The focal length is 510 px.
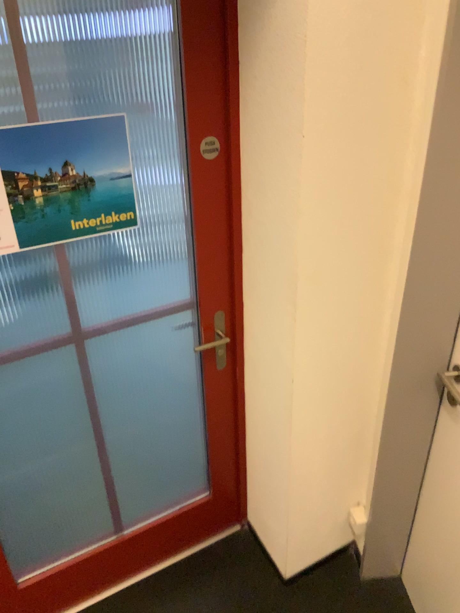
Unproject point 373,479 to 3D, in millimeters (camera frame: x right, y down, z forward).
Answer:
(488, 604, 1732)

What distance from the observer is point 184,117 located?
1340 millimetres

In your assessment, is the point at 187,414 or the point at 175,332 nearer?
the point at 175,332

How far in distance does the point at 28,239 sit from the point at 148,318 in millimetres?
459

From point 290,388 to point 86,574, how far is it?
1.08 meters

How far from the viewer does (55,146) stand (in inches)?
48.1

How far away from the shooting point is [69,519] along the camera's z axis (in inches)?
89.7

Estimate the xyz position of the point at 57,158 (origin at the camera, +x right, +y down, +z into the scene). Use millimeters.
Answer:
(-412, -341, 1236)

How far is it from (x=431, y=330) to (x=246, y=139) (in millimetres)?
723

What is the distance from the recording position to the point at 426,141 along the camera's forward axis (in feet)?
3.85

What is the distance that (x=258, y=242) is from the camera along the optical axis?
4.72 ft

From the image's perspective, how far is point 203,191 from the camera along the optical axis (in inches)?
56.9

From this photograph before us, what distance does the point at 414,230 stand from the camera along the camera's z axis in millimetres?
1280

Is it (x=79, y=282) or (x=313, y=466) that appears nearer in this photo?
(x=313, y=466)

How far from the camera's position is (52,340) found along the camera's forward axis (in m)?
1.53

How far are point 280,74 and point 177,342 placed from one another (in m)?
0.89

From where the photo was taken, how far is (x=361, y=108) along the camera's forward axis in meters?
1.19

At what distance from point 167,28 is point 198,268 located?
2.10ft

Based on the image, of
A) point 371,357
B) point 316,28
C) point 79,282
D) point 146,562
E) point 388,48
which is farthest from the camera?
point 79,282

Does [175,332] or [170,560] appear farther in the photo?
[170,560]

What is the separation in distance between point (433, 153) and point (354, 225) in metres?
0.26

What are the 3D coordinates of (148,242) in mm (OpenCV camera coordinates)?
(-434, -313, 2775)

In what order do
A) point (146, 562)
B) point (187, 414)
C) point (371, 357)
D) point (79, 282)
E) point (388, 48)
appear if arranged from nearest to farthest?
point (388, 48), point (371, 357), point (187, 414), point (146, 562), point (79, 282)
